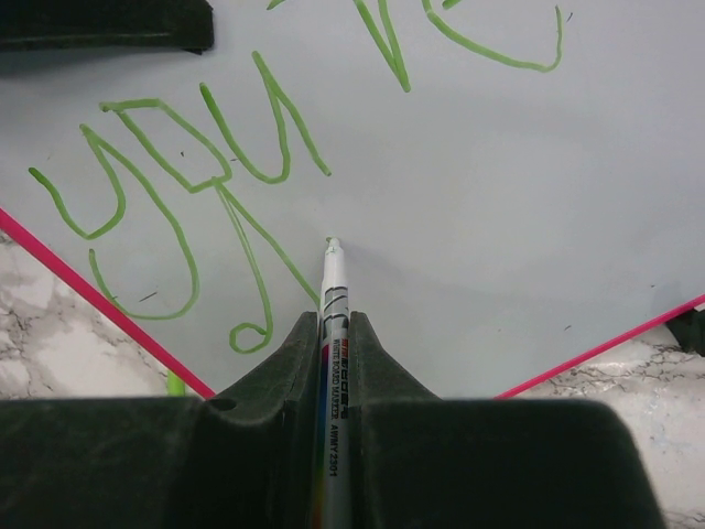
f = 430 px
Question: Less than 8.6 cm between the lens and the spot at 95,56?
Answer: no

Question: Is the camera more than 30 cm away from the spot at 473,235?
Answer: no

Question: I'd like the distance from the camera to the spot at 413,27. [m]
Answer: 0.148

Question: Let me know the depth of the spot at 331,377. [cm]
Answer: 11.2

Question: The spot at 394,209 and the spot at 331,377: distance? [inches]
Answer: 3.7

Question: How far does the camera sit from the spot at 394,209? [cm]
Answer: 18.5

